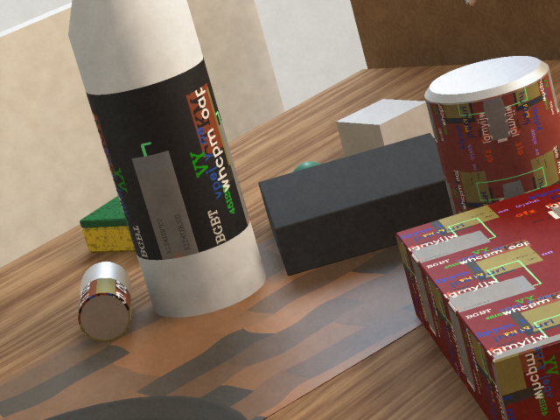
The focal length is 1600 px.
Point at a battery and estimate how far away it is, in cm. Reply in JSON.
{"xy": [105, 302], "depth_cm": 99.4}
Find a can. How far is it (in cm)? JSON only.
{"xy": [495, 129], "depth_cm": 90.8}
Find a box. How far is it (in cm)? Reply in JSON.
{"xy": [355, 203], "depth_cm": 102.3}
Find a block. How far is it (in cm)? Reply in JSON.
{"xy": [383, 125], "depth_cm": 118.6}
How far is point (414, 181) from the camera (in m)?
1.034
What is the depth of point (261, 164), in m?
1.291
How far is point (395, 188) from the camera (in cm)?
103.0
